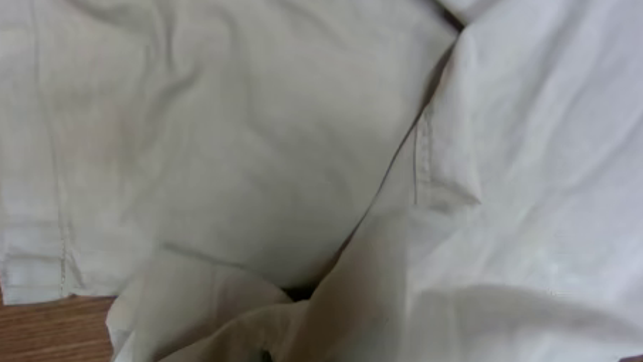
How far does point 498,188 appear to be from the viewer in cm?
22.5

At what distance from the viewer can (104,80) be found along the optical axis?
22.0 centimetres

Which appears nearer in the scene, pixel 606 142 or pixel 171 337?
pixel 171 337

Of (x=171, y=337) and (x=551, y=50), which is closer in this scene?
(x=171, y=337)

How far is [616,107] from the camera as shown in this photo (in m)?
0.232

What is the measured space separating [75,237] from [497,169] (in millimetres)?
205

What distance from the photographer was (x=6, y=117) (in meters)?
0.216

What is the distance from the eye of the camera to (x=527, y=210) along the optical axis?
0.742 ft

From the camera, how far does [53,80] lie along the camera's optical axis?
0.717 feet

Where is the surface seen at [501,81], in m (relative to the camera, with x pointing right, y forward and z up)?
(0.084, 0.226, 0.046)

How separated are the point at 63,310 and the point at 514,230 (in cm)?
22.5

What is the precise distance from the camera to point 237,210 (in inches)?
8.74

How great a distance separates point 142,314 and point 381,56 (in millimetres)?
168

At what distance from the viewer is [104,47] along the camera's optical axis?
0.221m

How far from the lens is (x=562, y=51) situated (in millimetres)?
229

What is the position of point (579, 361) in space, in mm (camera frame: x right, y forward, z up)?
(121, 218, -85)

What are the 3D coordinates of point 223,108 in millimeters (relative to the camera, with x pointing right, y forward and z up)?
(-47, 222, 35)

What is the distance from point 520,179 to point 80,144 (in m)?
0.212

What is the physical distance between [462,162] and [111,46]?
6.99 inches

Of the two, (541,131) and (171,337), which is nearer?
(171,337)

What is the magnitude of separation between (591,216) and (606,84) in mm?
63
